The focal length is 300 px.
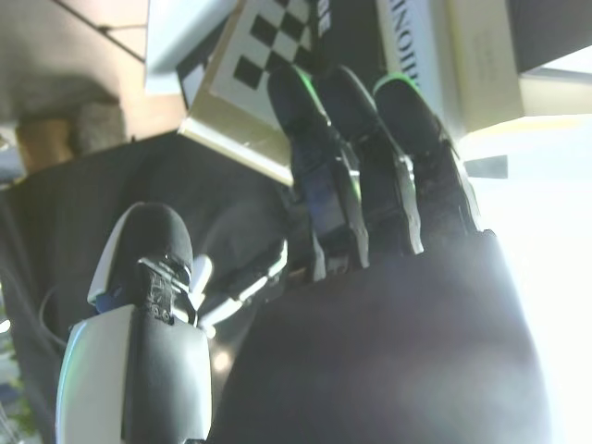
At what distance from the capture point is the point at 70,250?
3.155ft

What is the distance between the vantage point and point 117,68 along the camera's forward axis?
1.831 metres

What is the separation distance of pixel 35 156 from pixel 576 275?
3090 millimetres

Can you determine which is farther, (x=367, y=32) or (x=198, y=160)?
(x=198, y=160)

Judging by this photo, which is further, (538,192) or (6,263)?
(6,263)

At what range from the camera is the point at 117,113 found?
2362 mm

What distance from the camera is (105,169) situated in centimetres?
100.8

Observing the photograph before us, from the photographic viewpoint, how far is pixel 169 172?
1.052 m

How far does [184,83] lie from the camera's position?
53.5cm

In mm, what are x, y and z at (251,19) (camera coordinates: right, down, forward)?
(-43, -142, 199)

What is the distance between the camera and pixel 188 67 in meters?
0.518

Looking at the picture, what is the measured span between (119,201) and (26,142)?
6.491 ft

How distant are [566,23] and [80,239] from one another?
1.213 meters

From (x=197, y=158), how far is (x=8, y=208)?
606 millimetres

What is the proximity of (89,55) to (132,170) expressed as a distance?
113.6 centimetres

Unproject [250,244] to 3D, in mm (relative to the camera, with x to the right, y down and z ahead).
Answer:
(-240, 32, 1103)

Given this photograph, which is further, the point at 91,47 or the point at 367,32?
the point at 91,47

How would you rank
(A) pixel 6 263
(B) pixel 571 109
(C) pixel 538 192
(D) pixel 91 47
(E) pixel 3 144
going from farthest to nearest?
(E) pixel 3 144
(D) pixel 91 47
(A) pixel 6 263
(C) pixel 538 192
(B) pixel 571 109

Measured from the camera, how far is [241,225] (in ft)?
3.597

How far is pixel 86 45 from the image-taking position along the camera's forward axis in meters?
1.534

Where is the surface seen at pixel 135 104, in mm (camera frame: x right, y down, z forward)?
(-1419, -1028, 2376)

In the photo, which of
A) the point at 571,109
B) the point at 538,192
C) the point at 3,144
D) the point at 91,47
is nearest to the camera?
the point at 571,109

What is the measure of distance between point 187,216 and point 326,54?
3.119 ft
